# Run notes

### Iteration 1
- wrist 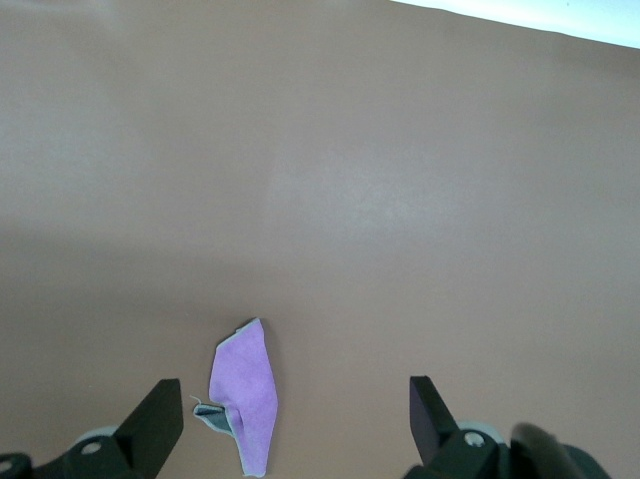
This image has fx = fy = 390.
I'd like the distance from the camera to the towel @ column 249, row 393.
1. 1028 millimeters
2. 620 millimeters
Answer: 2

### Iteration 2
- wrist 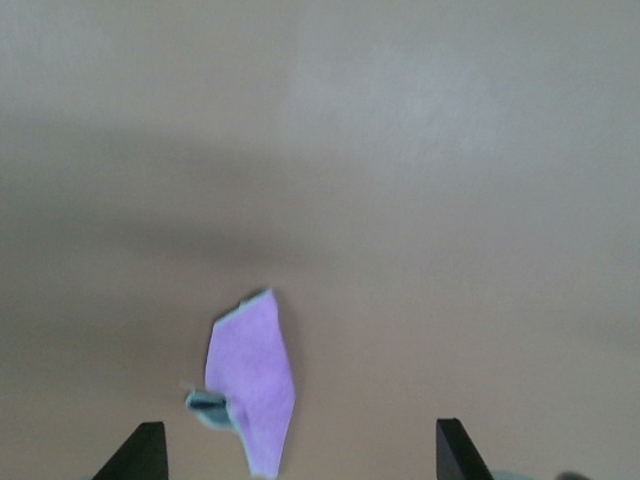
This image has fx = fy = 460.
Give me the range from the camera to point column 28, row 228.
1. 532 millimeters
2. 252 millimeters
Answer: 1

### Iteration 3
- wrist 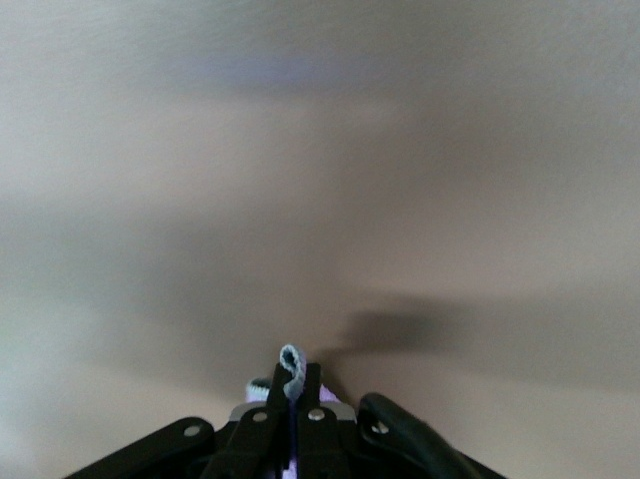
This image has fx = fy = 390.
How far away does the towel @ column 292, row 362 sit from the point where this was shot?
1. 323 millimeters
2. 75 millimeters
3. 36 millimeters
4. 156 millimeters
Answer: 4
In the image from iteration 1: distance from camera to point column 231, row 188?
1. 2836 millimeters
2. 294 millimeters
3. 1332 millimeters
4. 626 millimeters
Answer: 4
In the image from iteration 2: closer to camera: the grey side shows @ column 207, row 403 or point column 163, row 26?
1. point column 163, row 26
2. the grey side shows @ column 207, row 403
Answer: 1
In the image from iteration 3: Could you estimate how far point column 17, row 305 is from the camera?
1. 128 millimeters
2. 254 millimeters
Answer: 2
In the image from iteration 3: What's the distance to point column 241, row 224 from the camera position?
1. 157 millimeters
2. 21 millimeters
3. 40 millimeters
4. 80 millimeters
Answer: 1
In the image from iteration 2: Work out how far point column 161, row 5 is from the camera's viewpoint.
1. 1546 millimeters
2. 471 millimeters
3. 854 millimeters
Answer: 2
